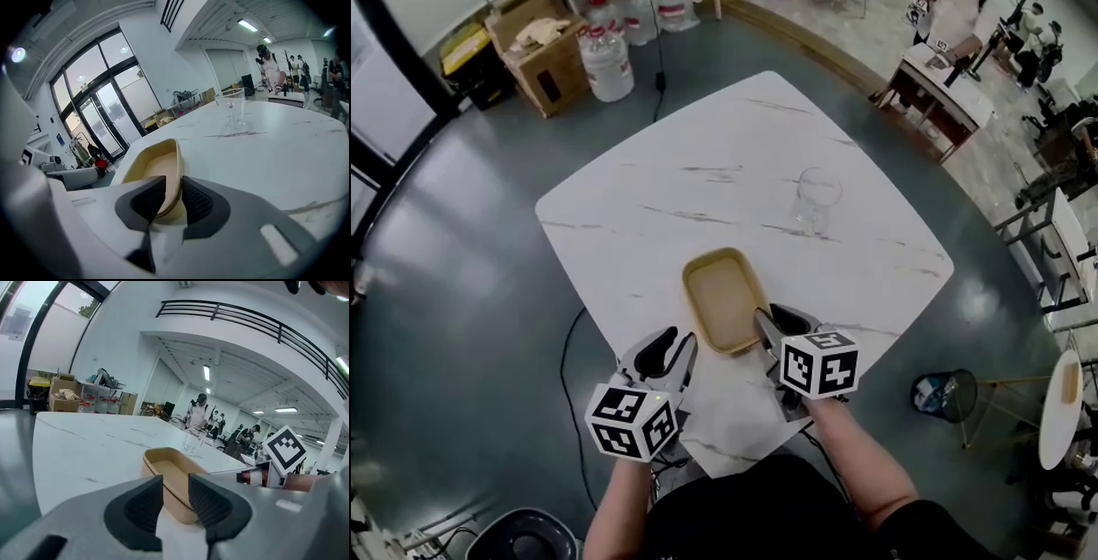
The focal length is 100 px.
- Is the spot at pixel (103, 400) farther from the camera than the container near (171, 467)?
- yes
- Please estimate how far the spot at pixel (144, 392) lies from the container near (171, 467). In metres, please. A rough figure will do.
- 3.5 m
- How far from the spot at pixel (103, 400) is the spot at pixel (115, 407) (metres)? A rough figure will do.
- 0.3 m
- Depth of the spot at pixel (115, 407) from the viewer (metres)? A rough figure will do.
- 2.0 m
- What distance separates the spot at pixel (154, 380) from the camera (metres)? A rough figure will do.
- 3.8 m
- how far away is the spot at pixel (159, 380) from the camera in this shot
In metres, please. A rough figure will do.
- 4.1 m
- Is the spot at pixel (249, 447) in excess of 2 m from the lens?
- yes
